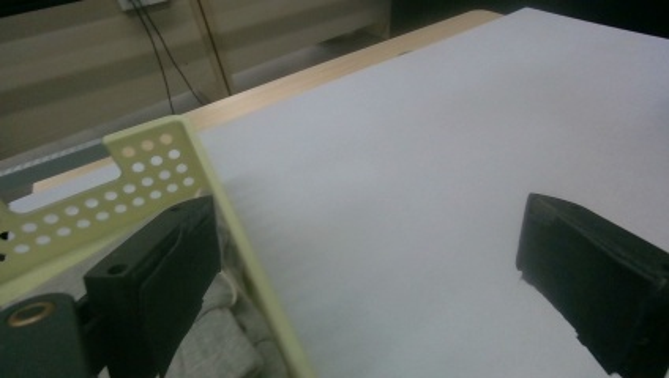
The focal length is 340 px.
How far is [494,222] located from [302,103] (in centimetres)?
26.8

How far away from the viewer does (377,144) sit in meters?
0.358

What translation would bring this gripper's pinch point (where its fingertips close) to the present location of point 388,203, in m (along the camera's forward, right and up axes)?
(0.184, 0.038, -0.007)

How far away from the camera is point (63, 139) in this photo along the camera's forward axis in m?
1.216

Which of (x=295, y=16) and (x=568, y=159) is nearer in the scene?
(x=568, y=159)

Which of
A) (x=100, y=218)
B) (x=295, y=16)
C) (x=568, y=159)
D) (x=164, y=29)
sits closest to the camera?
(x=100, y=218)

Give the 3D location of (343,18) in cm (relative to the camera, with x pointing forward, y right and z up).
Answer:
(168.4, 4.9, 84.4)

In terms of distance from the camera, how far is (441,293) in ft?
0.762

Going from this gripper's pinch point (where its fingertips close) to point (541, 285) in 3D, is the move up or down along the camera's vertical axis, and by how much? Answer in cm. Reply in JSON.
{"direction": "down", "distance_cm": 1.8}

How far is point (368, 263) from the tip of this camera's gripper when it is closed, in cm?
15.1

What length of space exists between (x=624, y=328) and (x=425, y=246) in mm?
198

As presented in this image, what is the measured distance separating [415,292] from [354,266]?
0.047 meters

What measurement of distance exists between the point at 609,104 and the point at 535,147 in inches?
4.97

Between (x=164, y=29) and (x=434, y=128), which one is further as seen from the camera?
(x=164, y=29)

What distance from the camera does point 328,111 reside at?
1.357 feet

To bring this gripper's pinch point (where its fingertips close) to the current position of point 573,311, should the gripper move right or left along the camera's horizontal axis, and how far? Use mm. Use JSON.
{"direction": "right", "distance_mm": 44}

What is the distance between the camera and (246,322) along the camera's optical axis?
0.198 metres

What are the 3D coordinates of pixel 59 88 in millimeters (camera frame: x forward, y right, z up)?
(1132, -916, 333)

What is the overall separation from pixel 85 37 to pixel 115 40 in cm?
8.3

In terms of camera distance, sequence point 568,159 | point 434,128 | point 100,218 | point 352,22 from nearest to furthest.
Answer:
point 100,218 → point 568,159 → point 434,128 → point 352,22

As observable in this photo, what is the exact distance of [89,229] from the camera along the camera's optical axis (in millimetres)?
285

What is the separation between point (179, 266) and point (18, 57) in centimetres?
140.7

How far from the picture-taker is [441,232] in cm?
26.9

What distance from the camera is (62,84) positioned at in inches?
44.53

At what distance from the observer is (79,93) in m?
1.171

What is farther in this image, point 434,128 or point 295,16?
point 295,16

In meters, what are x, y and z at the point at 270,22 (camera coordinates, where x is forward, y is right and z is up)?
(1.484, -0.273, 0.724)
